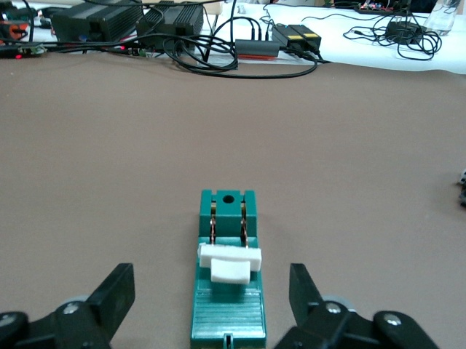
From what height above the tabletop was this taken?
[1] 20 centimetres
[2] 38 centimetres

1

